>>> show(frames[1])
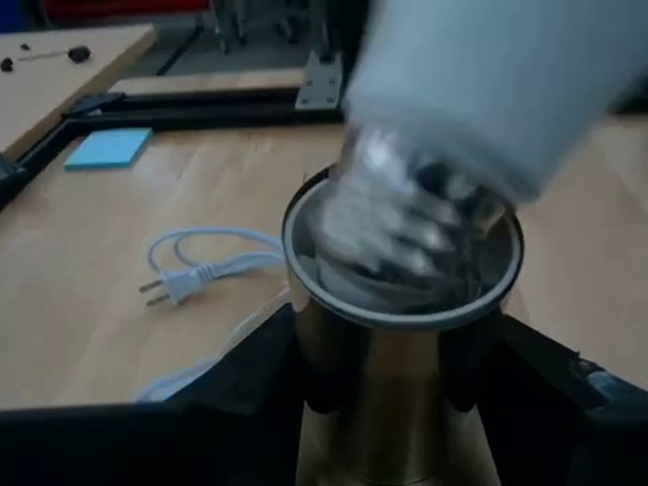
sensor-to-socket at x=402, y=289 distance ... 66 mm
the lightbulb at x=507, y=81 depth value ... 50 mm
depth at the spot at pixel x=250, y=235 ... 379 mm
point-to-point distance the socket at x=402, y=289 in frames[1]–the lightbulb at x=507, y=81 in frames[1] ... 32 mm
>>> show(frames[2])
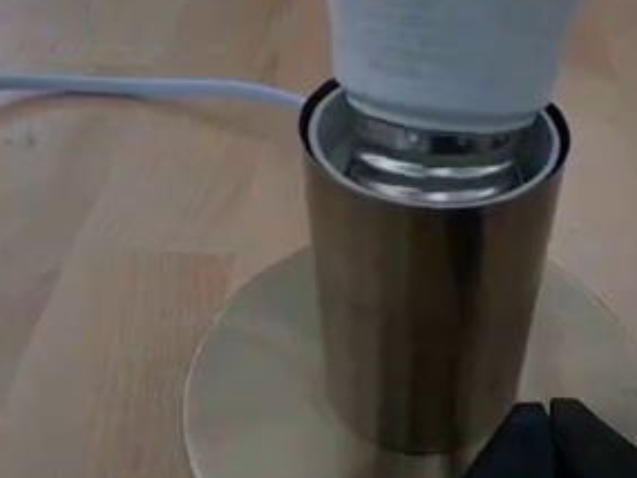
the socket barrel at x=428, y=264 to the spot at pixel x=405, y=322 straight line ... 14 mm
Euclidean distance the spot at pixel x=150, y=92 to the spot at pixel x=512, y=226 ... 192 mm
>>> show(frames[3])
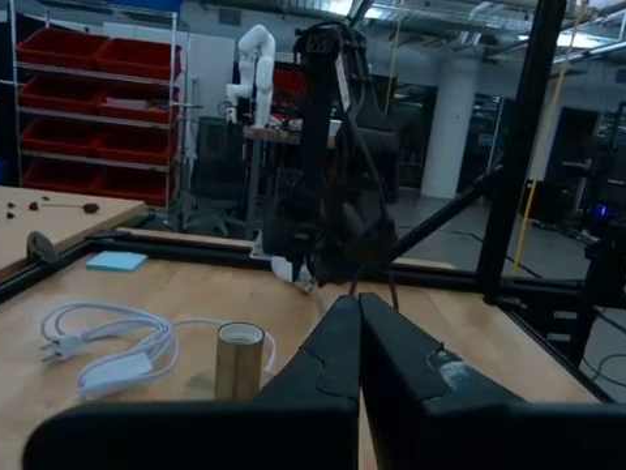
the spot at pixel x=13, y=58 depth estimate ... 2932 mm
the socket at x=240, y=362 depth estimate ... 374 mm
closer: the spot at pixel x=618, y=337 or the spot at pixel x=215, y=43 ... the spot at pixel x=618, y=337
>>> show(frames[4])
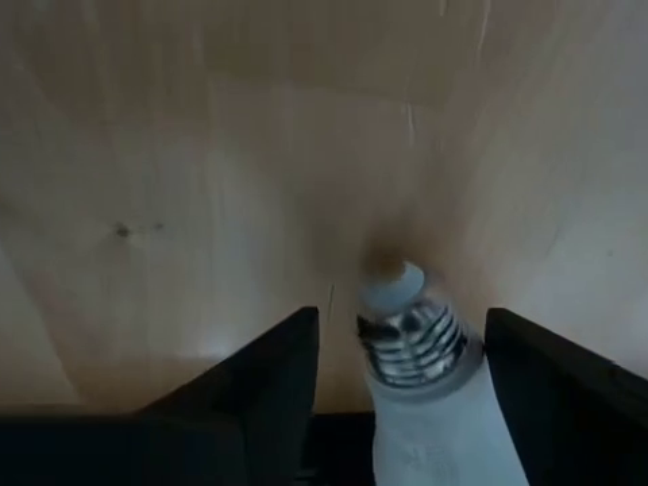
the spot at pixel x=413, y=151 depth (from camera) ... 90 mm
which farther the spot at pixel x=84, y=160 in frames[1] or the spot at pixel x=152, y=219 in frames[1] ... the spot at pixel x=84, y=160 in frames[1]
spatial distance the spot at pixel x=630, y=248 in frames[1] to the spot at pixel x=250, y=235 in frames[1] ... 305 mm
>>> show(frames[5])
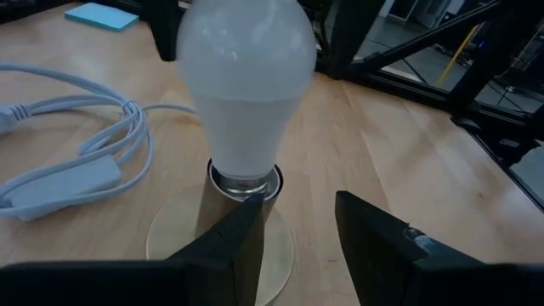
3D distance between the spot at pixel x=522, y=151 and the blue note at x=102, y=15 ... 853 mm
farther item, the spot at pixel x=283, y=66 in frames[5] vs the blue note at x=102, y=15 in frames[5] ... the blue note at x=102, y=15 in frames[5]
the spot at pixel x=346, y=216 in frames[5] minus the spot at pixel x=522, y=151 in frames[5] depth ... -507 mm
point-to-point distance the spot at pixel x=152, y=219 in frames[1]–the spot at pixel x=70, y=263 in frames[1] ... 75 mm
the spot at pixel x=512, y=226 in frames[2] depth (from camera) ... 107 mm
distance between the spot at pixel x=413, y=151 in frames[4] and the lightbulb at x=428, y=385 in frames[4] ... 56 mm
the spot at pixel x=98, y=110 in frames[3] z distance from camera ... 3172 mm
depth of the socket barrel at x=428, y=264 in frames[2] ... 110 mm
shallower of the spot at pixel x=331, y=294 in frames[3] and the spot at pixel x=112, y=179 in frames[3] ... the spot at pixel x=331, y=294 in frames[3]
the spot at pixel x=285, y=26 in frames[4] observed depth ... 72 mm
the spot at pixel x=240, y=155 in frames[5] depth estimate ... 126 mm
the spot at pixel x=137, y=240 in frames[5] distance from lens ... 182 mm
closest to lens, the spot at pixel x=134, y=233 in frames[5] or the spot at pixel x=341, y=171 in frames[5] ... the spot at pixel x=134, y=233 in frames[5]
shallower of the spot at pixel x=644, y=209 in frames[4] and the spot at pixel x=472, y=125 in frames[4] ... the spot at pixel x=472, y=125 in frames[4]
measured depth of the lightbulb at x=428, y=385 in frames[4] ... 105 mm
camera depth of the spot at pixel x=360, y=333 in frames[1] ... 66 mm
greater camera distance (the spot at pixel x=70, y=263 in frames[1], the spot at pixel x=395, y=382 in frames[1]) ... the spot at pixel x=70, y=263 in frames[1]
